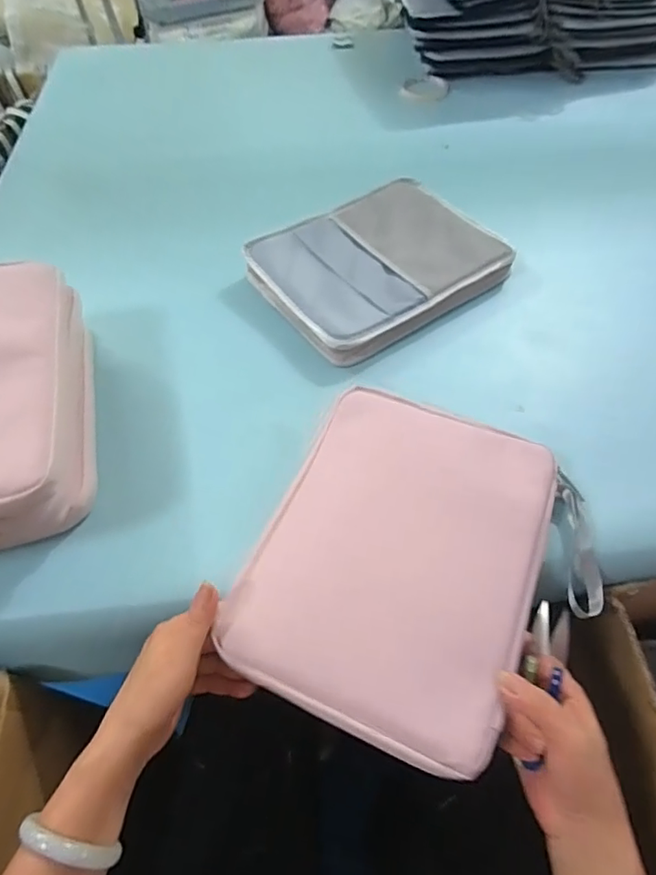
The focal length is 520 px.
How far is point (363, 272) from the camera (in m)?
0.633
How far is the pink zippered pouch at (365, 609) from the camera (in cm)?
43.7
